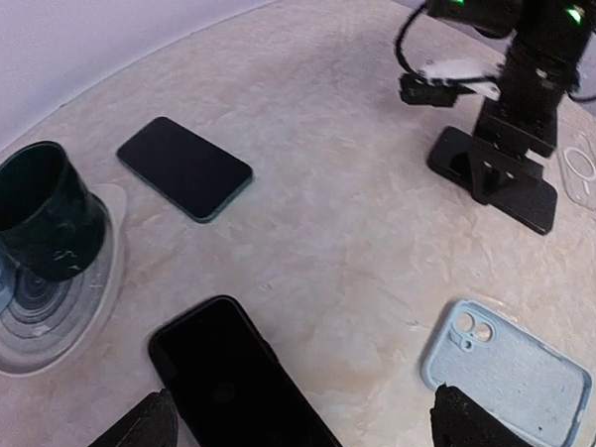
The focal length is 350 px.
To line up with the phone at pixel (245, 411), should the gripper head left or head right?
left

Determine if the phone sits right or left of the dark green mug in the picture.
right

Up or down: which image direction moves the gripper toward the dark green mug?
up

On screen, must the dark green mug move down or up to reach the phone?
down

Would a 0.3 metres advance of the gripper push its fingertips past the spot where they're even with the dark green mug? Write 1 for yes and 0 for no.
1

